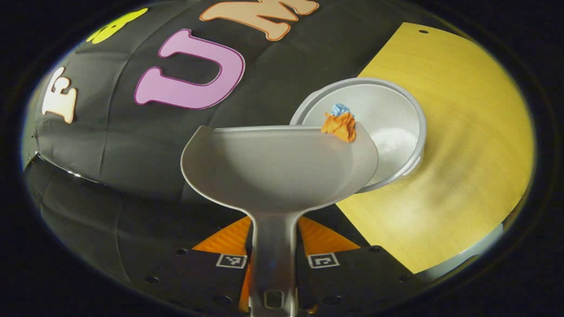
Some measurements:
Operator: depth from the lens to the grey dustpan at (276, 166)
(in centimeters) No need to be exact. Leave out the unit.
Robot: 17
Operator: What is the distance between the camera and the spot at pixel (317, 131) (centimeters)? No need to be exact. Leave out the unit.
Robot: 19
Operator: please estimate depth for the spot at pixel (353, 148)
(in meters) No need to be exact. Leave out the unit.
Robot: 0.17
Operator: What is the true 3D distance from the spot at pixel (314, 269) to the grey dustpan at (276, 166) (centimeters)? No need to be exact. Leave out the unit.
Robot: 12
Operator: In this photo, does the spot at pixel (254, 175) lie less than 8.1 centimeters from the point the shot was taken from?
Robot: No.
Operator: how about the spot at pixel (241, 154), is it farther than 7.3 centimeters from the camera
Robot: Yes.
